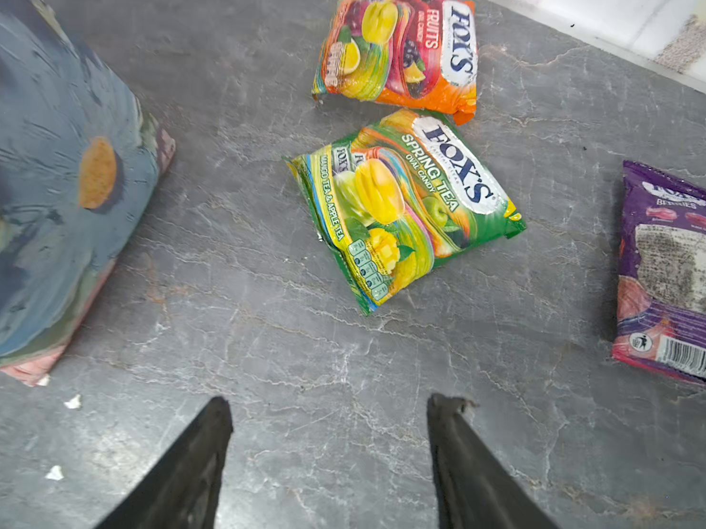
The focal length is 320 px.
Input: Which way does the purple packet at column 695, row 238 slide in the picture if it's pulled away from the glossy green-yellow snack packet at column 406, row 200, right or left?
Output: Right.
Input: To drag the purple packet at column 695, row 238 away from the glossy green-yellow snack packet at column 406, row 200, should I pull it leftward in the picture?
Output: No.
